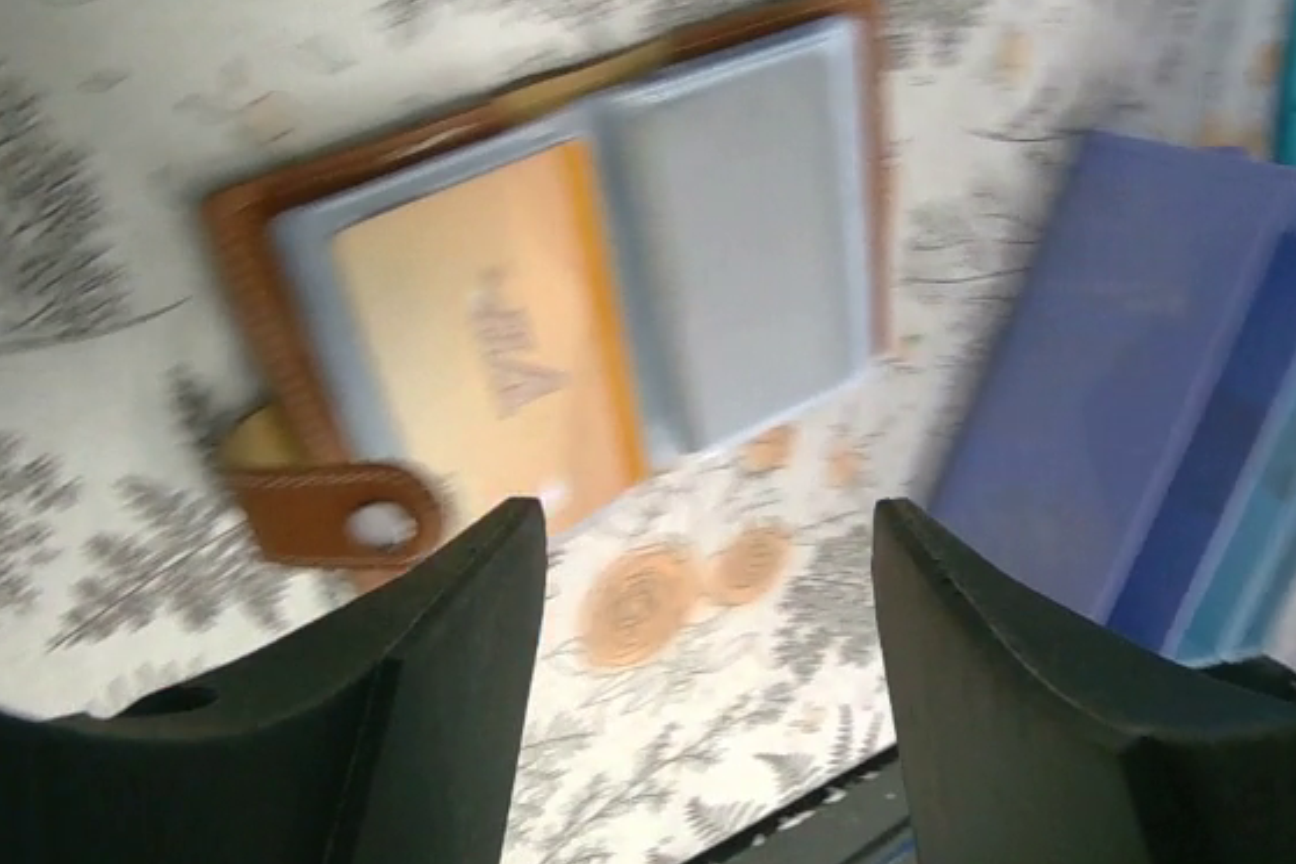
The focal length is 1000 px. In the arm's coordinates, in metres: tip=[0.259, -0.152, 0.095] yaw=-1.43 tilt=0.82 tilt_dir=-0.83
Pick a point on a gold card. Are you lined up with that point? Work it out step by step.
Gold card: at (479, 265)
Going straight down, the gripper lands at: (479, 359)
Offset right in the picture ≈ 0.002 m
Offset up in the picture ≈ 0.019 m
Picture right, in the arm's axes = (cos(yaw), sin(yaw)) = (cos(-1.43), sin(-1.43)) = (0.140, -0.990)
Picture up, in the arm's axes = (-sin(yaw), cos(yaw)) = (0.990, 0.140)
Move = offset right × picture right + offset up × picture up = 0.002 × (0.140, -0.990) + 0.019 × (0.990, 0.140) = (0.019, 0.001) m
Target = tip + move = (0.259, -0.152) + (0.019, 0.001) = (0.278, -0.151) m
Distance to move = √(0.019² + 0.001²) = 0.019 m
Lined up (within 0.02 m)? 0.019 < 0.02, so yes
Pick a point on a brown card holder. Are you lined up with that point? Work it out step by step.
Brown card holder: at (300, 484)
Going straight down, the gripper lands at: (479, 359)
Offset right in the picture ≈ -0.040 m
Offset up in the picture ≈ -0.011 m
Picture right, in the arm's axes = (cos(yaw), sin(yaw)) = (cos(-1.43), sin(-1.43)) = (0.140, -0.990)
Picture up, in the arm's axes = (-sin(yaw), cos(yaw)) = (0.990, 0.140)
Move = offset right × picture right + offset up × picture up = -0.040 × (0.140, -0.990) + (-0.011) × (0.990, 0.140) = (-0.016, 0.038) m
Target = tip + move = (0.259, -0.152) + (-0.016, 0.038) = (0.243, -0.114) m
Distance to move = √((-0.016)² + 0.038²) = 0.041 m
Lined up (within 0.02 m)? 0.041 ≥ 0.02, so no
